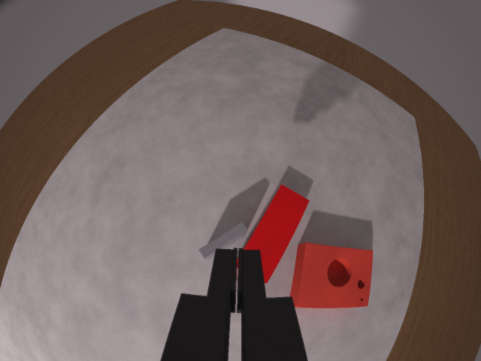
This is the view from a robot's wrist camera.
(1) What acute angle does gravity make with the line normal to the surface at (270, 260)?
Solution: roughly 0 degrees
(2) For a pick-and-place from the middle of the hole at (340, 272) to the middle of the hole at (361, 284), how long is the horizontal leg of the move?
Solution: roughly 4.1 cm
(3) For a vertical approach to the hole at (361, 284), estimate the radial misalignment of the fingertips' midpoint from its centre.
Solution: roughly 17.5 cm
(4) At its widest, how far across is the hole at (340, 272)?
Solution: roughly 3.8 cm
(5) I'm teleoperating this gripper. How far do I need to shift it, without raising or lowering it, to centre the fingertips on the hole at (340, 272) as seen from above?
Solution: roughly 13.6 cm
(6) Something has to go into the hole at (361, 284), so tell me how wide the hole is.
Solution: roughly 1.4 cm
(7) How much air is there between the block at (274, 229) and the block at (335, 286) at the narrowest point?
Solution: roughly 1.8 cm
